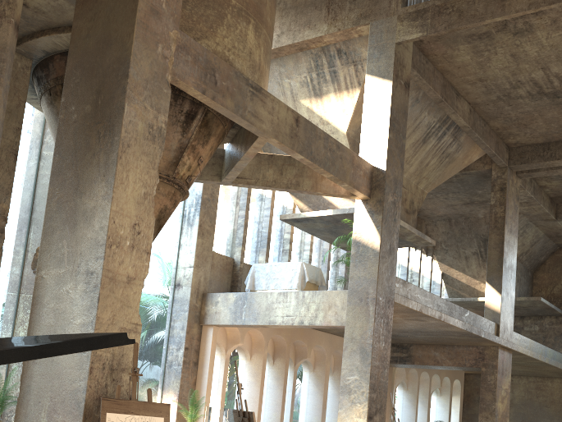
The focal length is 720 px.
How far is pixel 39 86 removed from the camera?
11263mm

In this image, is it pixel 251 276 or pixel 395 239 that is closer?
pixel 395 239

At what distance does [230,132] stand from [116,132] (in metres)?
5.48

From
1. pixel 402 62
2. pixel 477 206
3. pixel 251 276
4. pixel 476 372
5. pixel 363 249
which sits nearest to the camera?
pixel 363 249

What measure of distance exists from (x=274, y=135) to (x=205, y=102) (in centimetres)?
147

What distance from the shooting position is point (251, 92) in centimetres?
1094

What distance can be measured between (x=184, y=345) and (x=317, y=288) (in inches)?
126

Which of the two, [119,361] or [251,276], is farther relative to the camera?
[251,276]

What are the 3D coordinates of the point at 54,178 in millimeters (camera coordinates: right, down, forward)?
(-2497, -349, 8036)

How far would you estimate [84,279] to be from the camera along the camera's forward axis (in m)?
7.29

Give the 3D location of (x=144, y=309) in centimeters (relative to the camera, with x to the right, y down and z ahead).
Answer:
(-1078, 774, 5646)

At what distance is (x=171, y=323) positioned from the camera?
624 inches

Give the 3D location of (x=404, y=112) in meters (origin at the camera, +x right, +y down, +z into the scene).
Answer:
(2.41, -1.89, 14.55)

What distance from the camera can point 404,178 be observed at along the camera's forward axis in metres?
18.7

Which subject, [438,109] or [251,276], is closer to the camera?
[251,276]

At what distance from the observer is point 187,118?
1097 centimetres

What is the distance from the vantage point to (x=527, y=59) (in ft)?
51.6

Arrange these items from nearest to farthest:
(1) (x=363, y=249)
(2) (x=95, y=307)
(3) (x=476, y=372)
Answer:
(2) (x=95, y=307) → (1) (x=363, y=249) → (3) (x=476, y=372)

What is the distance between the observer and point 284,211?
63.2ft

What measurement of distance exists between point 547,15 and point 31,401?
11.6 metres

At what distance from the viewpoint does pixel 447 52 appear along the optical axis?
1580 centimetres

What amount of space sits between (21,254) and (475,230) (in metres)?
25.4

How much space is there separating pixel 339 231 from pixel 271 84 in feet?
12.8
